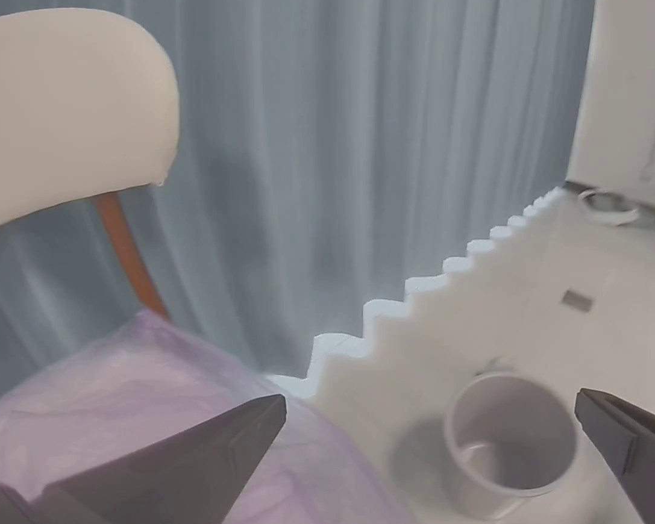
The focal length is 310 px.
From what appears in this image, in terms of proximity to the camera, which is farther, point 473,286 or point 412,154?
point 473,286

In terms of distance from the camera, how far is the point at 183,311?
51.7 centimetres

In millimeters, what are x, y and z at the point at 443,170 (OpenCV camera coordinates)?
(340, -278, 869)

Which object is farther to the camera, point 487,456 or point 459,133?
point 459,133

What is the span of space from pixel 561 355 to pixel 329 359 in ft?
2.24

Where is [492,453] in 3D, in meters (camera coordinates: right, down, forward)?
(0.322, 0.420, 0.543)

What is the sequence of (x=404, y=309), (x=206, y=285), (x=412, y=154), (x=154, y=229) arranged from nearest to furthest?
(x=154, y=229)
(x=206, y=285)
(x=412, y=154)
(x=404, y=309)

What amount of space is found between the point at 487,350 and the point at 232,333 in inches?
26.56

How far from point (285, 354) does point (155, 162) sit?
1.862ft

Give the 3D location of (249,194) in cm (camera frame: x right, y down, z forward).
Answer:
(-13.4, -11.0, 53.3)

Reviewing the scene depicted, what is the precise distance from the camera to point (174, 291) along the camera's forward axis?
1.627 feet

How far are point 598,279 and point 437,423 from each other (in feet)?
3.20

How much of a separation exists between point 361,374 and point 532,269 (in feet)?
2.77

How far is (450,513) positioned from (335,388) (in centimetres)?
40.3

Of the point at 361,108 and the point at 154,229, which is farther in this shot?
the point at 361,108

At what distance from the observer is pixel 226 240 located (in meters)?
0.59

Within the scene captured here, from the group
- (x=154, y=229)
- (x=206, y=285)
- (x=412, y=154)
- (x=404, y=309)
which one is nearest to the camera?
(x=154, y=229)

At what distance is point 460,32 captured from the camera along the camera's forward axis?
651mm

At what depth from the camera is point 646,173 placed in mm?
1329

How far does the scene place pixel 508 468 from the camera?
499 mm

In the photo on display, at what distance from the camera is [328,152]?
0.64 m

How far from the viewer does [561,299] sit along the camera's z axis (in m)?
0.92

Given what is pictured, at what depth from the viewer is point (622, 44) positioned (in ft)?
3.60
